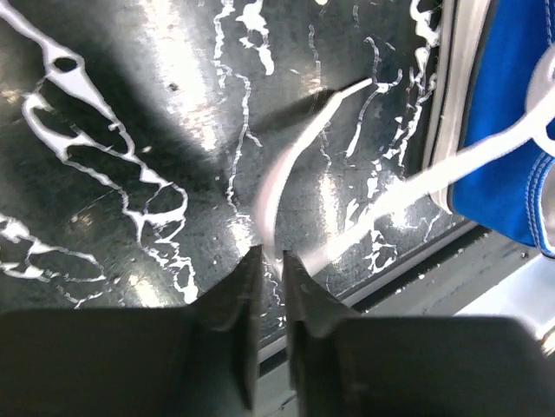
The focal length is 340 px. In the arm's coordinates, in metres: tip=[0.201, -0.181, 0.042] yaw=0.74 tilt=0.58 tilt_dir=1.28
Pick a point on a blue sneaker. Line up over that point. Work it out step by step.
Blue sneaker: pixel (494, 39)
Going straight down, the gripper lands at: (243, 218)
Offset right in the image ≈ 0.113 m
Offset up in the image ≈ 0.081 m
Image right, in the arm's axes = (cos(yaw), sin(yaw)) = (cos(0.74), sin(0.74)) = (0.738, 0.674)
Image up, in the arm's axes = (-sin(yaw), cos(yaw)) = (-0.674, 0.738)
Move = offset right · image right + offset up · image up = 0.113 · (0.738, 0.674) + 0.081 · (-0.674, 0.738) = (0.029, 0.136) m
Target = tip + move = (0.201, -0.181) + (0.029, 0.136) = (0.230, -0.045) m
Length of the move = √(0.029² + 0.136²) = 0.139 m
Lined up before moving (within 0.02 m)? 0.139 ≥ 0.02, so no
